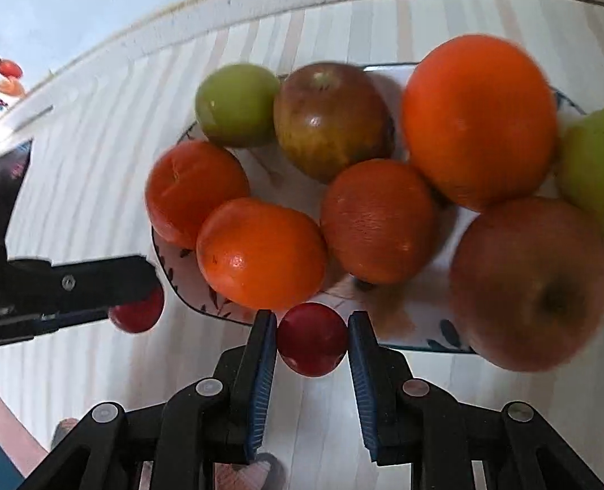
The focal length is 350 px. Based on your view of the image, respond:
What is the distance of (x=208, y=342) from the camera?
0.697 ft

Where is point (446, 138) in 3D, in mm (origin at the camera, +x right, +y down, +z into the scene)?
(54, -40, 120)

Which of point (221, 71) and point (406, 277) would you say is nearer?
point (406, 277)

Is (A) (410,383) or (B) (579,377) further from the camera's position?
(B) (579,377)

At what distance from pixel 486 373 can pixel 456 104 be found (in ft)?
0.42

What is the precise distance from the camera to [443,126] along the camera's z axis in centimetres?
12.0

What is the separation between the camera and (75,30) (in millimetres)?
298

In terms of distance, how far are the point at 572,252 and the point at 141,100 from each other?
374 mm

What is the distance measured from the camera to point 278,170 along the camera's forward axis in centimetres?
21.6

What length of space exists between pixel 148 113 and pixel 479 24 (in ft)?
1.00

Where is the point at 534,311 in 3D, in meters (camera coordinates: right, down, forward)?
(0.067, 0.020, 0.083)

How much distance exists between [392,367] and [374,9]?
270 mm

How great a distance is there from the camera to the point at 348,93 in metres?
0.15

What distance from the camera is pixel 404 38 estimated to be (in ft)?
0.71

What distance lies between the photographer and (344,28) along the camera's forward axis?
9.43 inches

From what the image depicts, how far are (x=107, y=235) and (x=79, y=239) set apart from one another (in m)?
0.05

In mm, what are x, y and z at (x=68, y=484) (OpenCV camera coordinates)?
(-47, 48, 45)

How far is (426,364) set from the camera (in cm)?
16.2

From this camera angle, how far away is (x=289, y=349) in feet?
0.38

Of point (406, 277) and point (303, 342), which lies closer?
point (303, 342)

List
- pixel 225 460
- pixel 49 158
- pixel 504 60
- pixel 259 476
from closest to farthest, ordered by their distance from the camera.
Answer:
pixel 225 460 → pixel 504 60 → pixel 259 476 → pixel 49 158

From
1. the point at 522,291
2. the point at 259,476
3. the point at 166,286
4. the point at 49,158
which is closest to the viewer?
the point at 522,291

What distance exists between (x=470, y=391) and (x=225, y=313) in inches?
5.26
